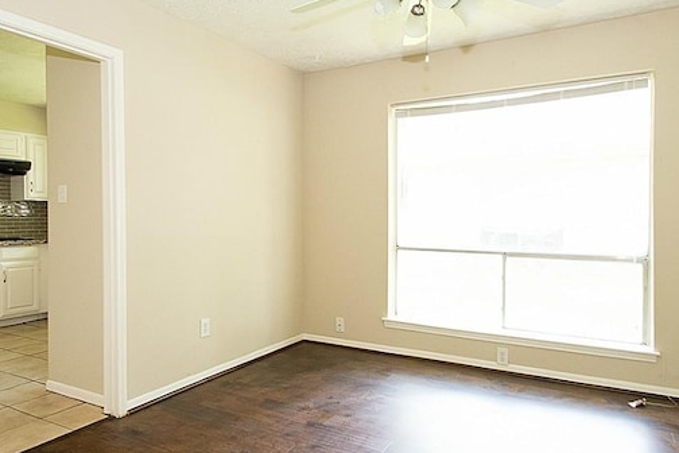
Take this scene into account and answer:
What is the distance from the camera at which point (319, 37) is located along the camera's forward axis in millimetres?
3694

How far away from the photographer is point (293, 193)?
15.2 ft

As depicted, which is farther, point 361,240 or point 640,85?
point 361,240

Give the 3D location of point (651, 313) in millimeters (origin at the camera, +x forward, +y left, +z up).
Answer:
(3406, -2130, -592)

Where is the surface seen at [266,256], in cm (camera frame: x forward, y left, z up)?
(429, 65, -27)

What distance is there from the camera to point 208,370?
3655 millimetres

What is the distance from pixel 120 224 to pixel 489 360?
9.52 feet

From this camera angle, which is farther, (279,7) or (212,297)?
(212,297)

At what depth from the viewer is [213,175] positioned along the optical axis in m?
3.67

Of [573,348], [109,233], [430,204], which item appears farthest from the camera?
[430,204]

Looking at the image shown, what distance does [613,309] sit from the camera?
11.7 feet

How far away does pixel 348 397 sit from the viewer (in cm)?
332

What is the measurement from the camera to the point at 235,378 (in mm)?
3668

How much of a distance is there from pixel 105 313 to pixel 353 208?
2.28 meters

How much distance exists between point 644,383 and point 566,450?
1196 millimetres

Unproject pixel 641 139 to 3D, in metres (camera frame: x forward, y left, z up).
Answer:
(3.44, -2.11, 0.61)

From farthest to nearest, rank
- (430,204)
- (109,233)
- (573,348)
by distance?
(430,204) > (573,348) > (109,233)

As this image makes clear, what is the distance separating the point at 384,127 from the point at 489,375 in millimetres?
2213

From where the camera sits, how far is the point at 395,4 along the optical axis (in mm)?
2139

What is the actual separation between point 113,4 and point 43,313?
14.2ft

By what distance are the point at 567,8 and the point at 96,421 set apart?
394cm

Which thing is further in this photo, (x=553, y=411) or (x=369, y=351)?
(x=369, y=351)

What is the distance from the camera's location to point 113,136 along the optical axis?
289cm
